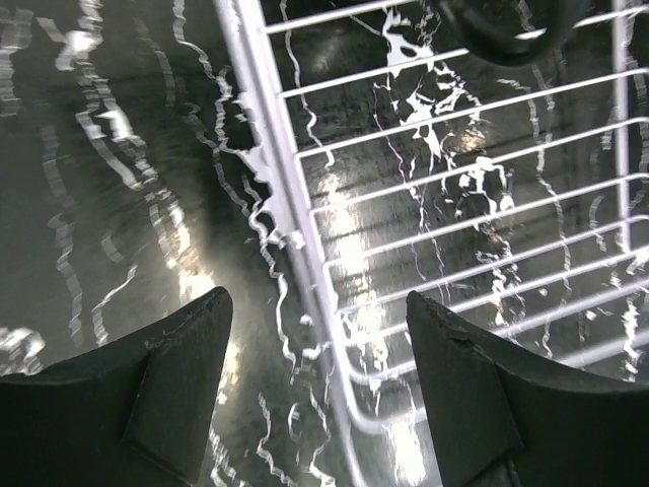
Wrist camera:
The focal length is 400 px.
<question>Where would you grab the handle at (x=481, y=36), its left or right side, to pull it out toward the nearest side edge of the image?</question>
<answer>right</answer>
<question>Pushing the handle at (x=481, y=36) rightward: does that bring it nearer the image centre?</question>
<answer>no</answer>
